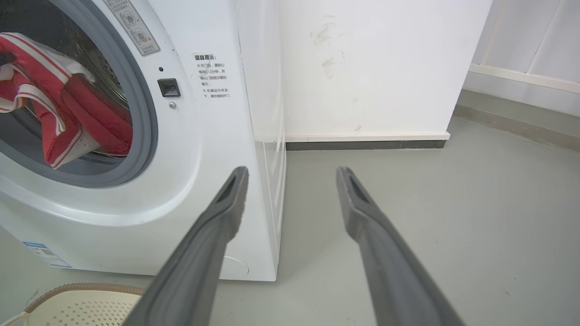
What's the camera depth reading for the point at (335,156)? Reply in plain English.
Approximately 946 mm.

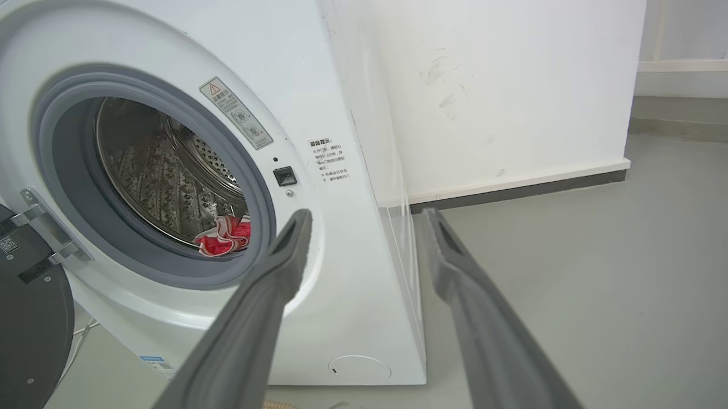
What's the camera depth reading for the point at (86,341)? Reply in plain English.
Approximately 910 mm.

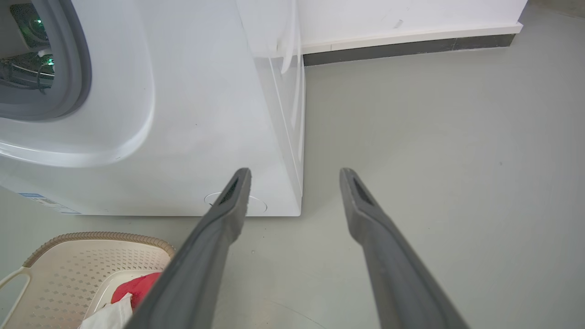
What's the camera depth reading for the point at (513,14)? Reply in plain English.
Approximately 613 mm.

